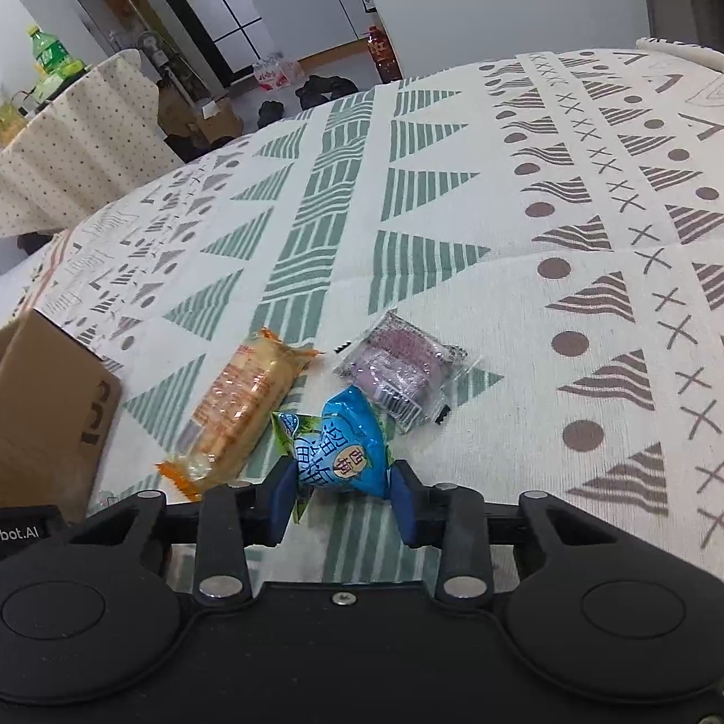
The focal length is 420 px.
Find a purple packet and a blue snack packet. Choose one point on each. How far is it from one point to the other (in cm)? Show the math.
Purple packet: pixel (400, 362), depth ~ 18.3 cm
Blue snack packet: pixel (341, 451), depth ~ 13.4 cm
Gap across the image ~ 3.9 cm
Depth gap = 18.3 - 13.4 = 4.9 cm
Total distance = sqrt(gap across the image**2 + depth gap**2) = sqrt(3.9**2 + 4.9**2) = 6.3 cm
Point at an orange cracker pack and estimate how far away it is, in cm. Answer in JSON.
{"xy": [243, 406], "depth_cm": 20.1}
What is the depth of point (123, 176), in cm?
75.6
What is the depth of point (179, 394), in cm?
25.9
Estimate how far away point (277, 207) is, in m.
0.349
